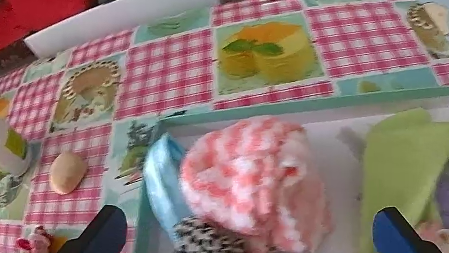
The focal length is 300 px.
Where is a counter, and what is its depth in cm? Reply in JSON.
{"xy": [174, 66], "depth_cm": 35.4}
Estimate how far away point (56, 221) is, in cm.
26.1
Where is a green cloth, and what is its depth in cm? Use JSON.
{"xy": [406, 167], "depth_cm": 19.1}
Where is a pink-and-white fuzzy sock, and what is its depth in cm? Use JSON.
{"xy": [261, 182], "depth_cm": 16.3}
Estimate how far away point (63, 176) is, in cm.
27.5
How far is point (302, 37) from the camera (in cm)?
33.9
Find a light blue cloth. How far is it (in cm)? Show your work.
Position in the image: (161, 186)
Opposite edges: (159, 137), (176, 242)
Apparent size = √((176 - 159)² + (242 - 137)²) = 106 px
Actual size ≈ 7.7 cm
Depth = focal length · actual size / apparent size = 300 · 7.7 / 106 = 21.8 cm
